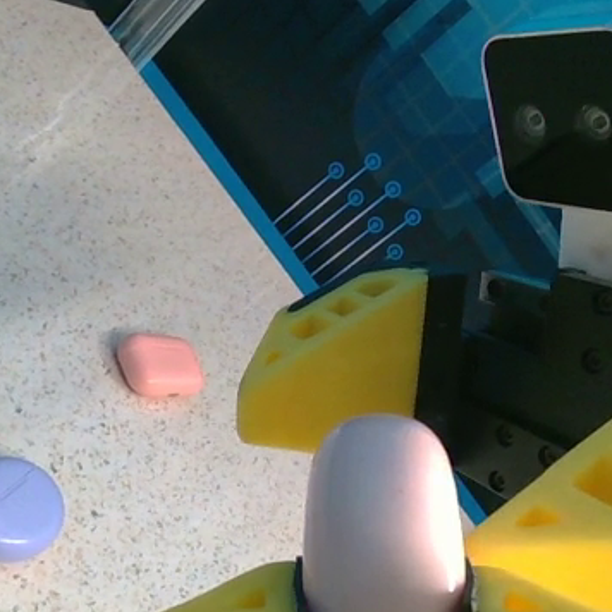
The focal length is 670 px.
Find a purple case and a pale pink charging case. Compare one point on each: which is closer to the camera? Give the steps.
Purple case: at (6, 507), depth ≈ 29.6 cm
Pale pink charging case: at (160, 367), depth ≈ 43.2 cm
Comparison: 29.6 < 43.2
Answer: purple case
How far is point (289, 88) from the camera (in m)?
0.725
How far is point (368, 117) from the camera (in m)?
0.711
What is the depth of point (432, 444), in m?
0.088
